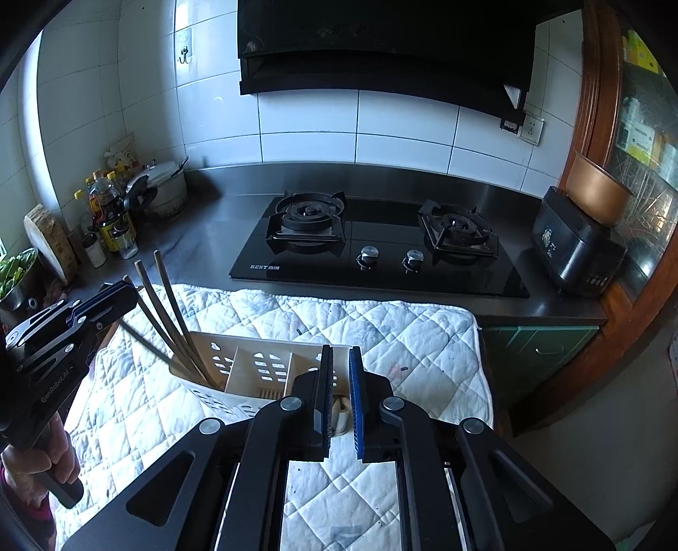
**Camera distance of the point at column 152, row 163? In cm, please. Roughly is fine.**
Approximately 70 centimetres.

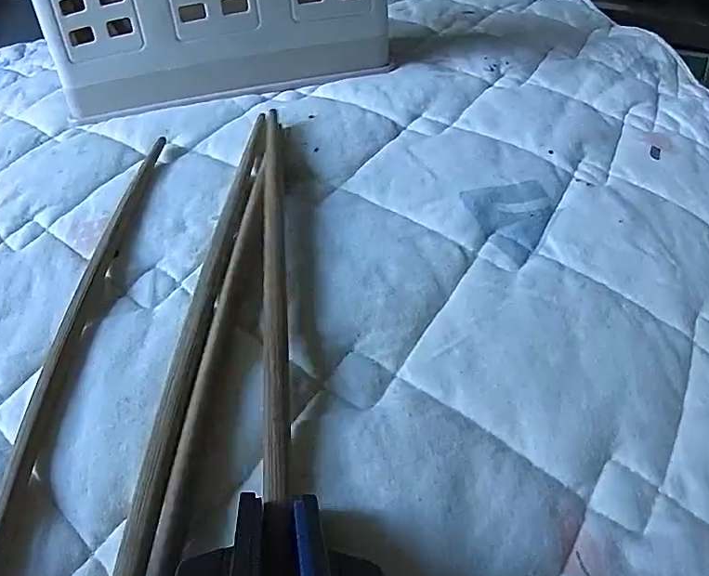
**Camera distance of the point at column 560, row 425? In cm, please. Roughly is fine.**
Approximately 15 centimetres.

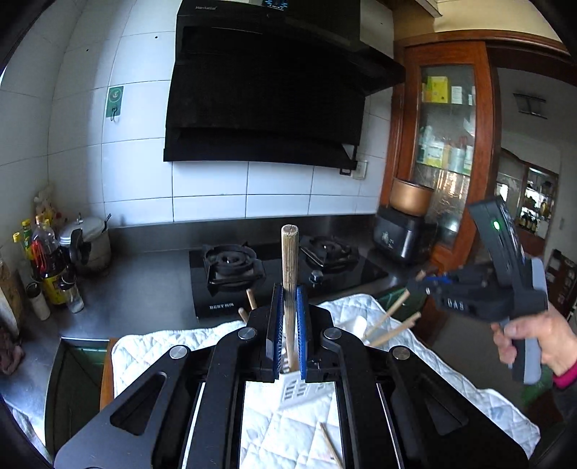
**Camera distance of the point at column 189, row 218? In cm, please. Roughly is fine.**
Approximately 90 centimetres.

